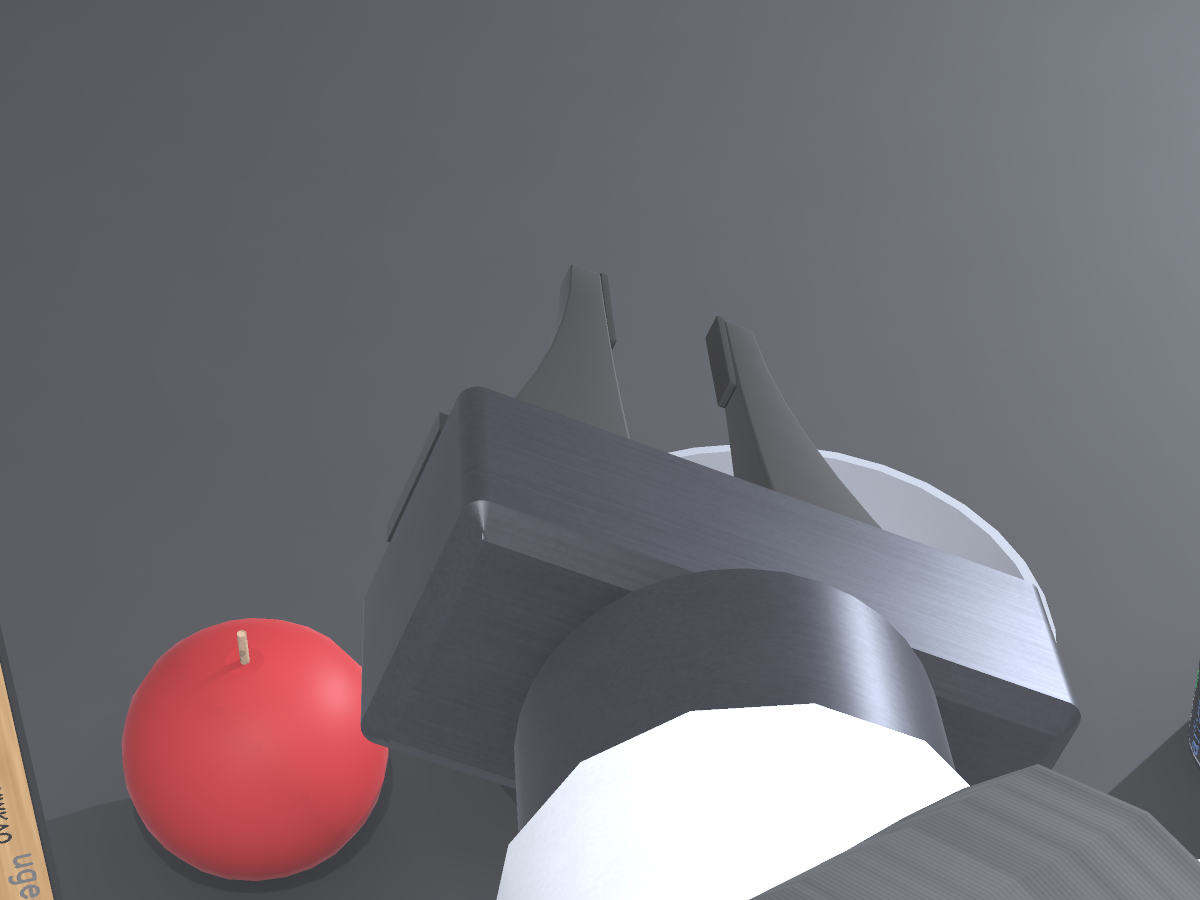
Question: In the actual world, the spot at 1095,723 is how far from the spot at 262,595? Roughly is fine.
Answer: 0.25 m

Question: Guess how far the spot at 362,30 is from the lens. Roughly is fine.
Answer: 1.16 m

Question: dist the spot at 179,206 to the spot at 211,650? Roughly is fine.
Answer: 0.30 m

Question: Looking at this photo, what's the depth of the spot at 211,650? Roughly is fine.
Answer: 0.81 m

